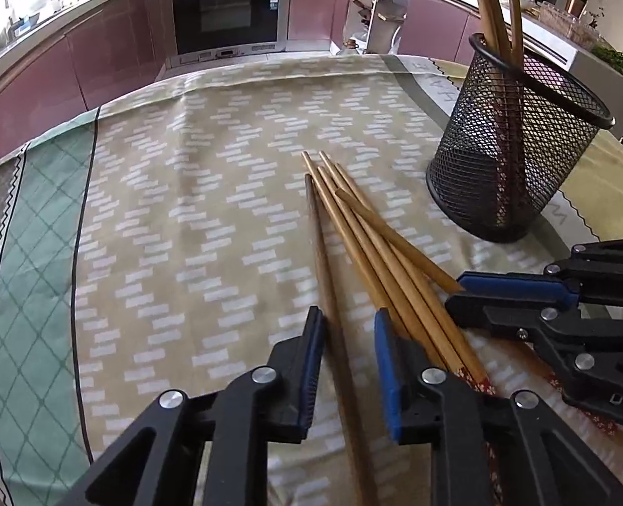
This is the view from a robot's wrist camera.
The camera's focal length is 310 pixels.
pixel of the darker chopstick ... (323,276)
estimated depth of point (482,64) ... 107 millimeters
